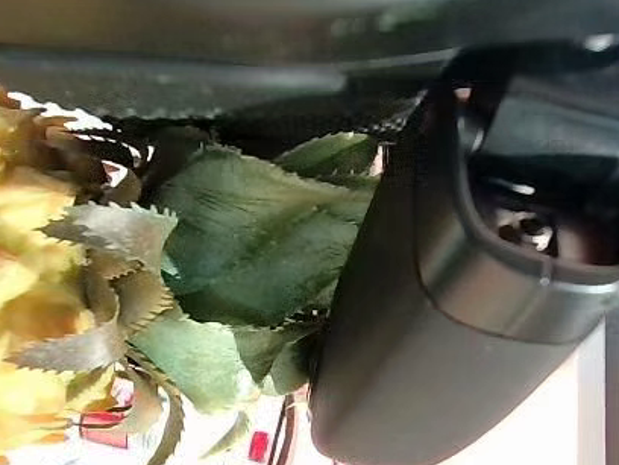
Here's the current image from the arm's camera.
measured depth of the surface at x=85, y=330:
79 mm
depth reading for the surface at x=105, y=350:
79 mm
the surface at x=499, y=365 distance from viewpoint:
61 mm
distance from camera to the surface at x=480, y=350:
59 mm
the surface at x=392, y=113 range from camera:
73 mm
